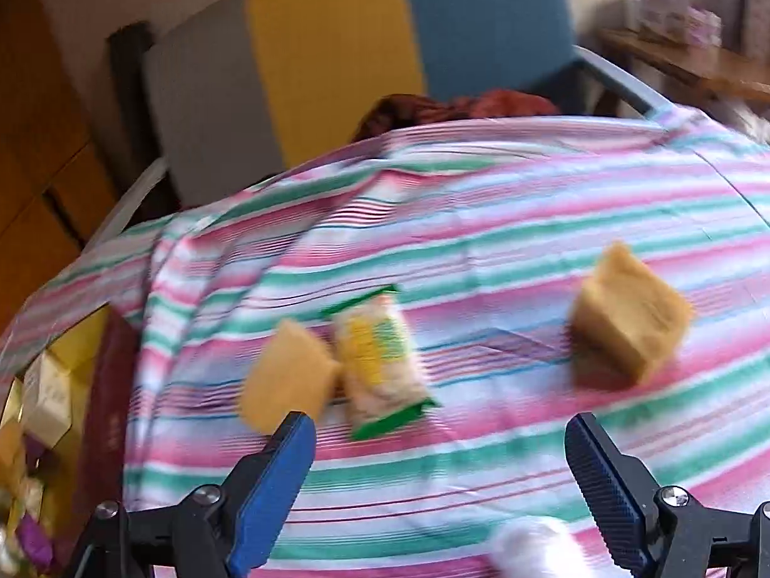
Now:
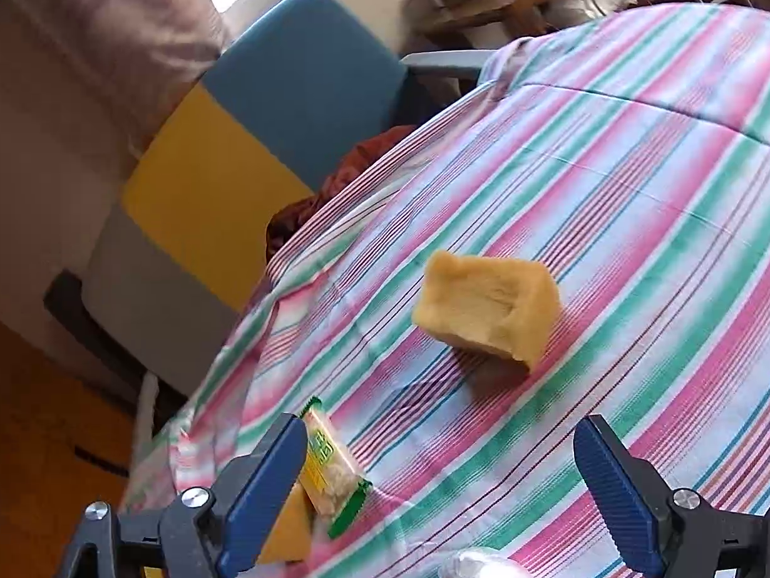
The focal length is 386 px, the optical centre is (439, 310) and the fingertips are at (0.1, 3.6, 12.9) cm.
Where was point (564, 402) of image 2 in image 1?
[654, 425]
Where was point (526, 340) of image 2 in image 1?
[659, 360]
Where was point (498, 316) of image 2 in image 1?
[650, 326]
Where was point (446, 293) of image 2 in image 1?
[613, 280]
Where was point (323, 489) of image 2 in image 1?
[374, 384]
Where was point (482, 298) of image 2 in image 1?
[640, 303]
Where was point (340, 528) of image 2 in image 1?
[371, 432]
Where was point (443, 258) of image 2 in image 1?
[624, 250]
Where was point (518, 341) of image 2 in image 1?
[659, 357]
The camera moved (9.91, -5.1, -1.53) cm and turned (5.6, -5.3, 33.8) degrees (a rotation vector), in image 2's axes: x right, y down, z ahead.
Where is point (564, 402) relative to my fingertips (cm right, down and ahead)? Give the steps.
In image 1: (654, 425)
Lens distortion: too large to triangulate
Estimated depth ≈ 19.7 cm
Right of the camera ≈ 6.7 cm
Down from the camera ≈ 4.9 cm
Offset = (right, down, depth) - fingertips = (6.7, 4.9, 19.7) - (0.1, 3.6, 12.9) = (6.6, 1.3, 6.8) cm
Would closing now pinch that exact spot? no
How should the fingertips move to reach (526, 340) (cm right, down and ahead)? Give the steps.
In image 1: (659, 360)
Lens distortion: too large to triangulate
Estimated depth ≈ 20.2 cm
Right of the camera ≈ 4.7 cm
Down from the camera ≈ 1.6 cm
Offset = (right, down, depth) - fingertips = (4.7, 1.6, 20.2) - (0.1, 3.6, 12.9) = (4.6, -2.0, 7.3) cm
Would closing now pinch that exact spot? no
